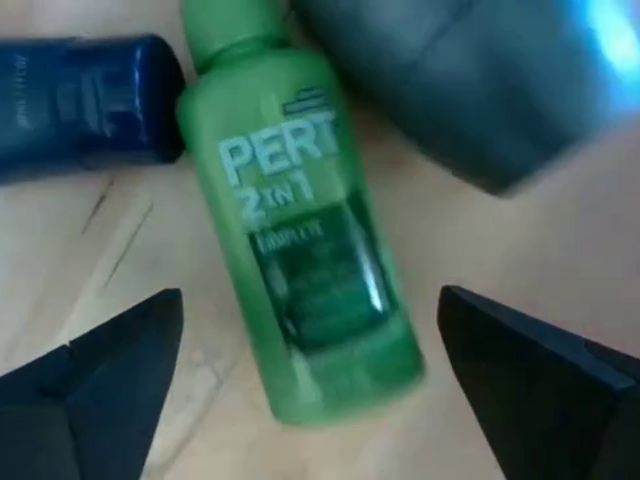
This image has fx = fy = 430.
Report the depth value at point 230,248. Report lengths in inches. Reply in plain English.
From where the picture was taken, point 230,248 is about 3.6 in away.
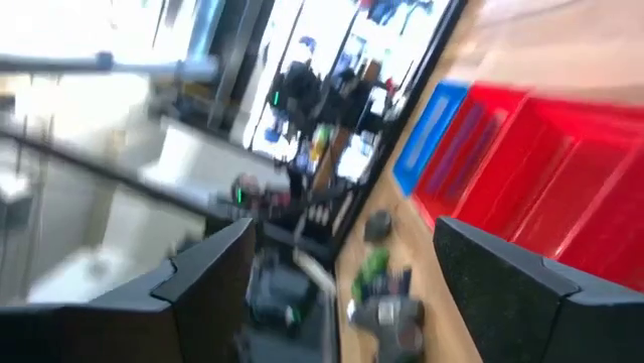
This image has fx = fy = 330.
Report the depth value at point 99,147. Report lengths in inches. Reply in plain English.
From where the picture was taken, point 99,147 is about 122.8 in away.
